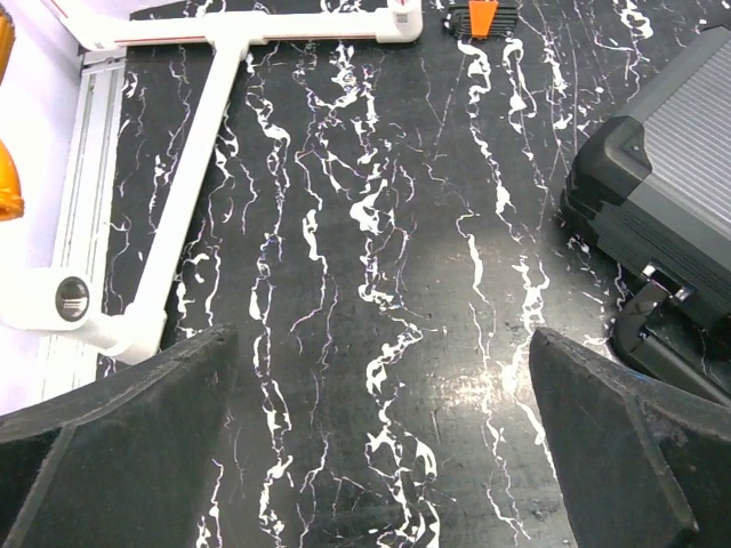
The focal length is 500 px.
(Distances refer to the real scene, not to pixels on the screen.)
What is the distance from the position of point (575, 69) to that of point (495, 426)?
1.178 ft

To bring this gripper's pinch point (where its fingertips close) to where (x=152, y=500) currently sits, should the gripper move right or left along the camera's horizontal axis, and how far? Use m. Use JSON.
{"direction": "left", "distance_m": 0.047}

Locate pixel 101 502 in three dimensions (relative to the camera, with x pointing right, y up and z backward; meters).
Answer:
(-0.044, -0.038, -0.082)

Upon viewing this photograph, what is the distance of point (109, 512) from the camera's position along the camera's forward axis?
0.084 m

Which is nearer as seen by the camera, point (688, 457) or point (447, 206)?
point (688, 457)

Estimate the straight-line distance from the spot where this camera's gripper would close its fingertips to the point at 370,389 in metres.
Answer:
0.260

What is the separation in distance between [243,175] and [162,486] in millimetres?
430

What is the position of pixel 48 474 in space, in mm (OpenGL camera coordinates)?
(-44, -28, -70)

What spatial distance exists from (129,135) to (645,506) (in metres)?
0.589

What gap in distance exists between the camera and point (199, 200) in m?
0.499

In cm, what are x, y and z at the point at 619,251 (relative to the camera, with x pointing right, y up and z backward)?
(20.0, 1.7, -37.7)

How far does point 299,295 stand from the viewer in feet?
1.445

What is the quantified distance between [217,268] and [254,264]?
0.115 ft

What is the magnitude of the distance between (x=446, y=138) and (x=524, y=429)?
0.276 metres

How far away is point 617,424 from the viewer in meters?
0.091

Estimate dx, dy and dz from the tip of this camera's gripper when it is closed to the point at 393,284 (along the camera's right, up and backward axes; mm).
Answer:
(20, 10, -280)

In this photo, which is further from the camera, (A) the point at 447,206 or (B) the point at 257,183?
(B) the point at 257,183

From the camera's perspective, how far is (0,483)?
6.2cm

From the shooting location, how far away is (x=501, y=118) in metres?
0.476

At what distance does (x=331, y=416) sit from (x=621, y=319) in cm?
23.7

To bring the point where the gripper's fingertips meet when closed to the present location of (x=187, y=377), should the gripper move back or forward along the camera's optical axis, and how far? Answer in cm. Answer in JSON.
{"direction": "back", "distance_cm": 3.3}

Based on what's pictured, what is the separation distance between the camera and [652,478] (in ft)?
0.257

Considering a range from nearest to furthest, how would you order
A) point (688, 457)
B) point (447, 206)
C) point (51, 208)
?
point (688, 457)
point (447, 206)
point (51, 208)

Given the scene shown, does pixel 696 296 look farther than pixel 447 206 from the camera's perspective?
No

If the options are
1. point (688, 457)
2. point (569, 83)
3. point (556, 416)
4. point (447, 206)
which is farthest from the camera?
point (569, 83)

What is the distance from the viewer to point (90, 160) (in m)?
0.567

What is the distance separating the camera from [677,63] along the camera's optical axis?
0.357 metres
